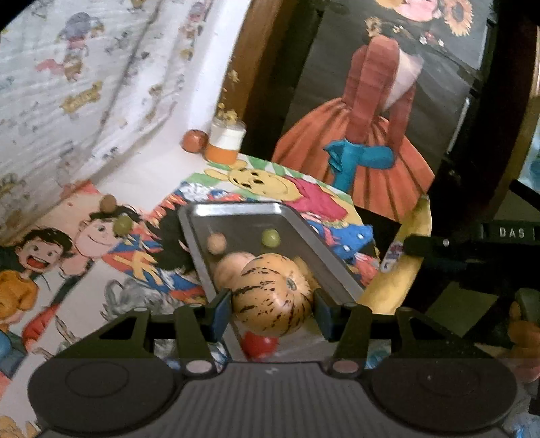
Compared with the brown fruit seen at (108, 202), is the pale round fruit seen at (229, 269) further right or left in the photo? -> Right.
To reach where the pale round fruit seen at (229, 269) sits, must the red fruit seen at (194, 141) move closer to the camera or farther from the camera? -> Closer.
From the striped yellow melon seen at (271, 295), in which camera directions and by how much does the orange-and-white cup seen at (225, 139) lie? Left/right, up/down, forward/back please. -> Left by 10.7 centimetres, then up by 24.4 centimetres, then forward by 41.9 centimetres.
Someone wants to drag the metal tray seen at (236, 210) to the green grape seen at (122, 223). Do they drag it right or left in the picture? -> Left.
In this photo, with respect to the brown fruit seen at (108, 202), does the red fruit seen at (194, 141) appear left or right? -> Right.
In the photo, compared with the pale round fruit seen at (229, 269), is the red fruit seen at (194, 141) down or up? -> Up.
